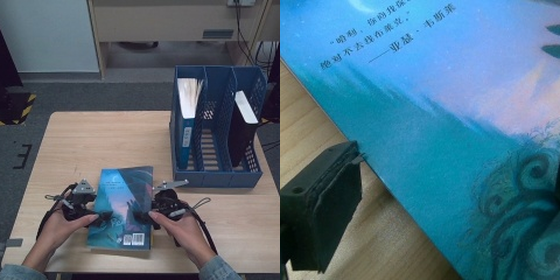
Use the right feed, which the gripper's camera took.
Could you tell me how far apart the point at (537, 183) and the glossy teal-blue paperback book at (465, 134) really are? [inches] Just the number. 1.2
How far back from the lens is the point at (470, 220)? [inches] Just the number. 3.2
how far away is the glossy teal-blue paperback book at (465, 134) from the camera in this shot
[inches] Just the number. 3.6
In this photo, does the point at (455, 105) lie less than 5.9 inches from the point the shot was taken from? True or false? true
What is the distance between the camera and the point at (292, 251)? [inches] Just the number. 2.5
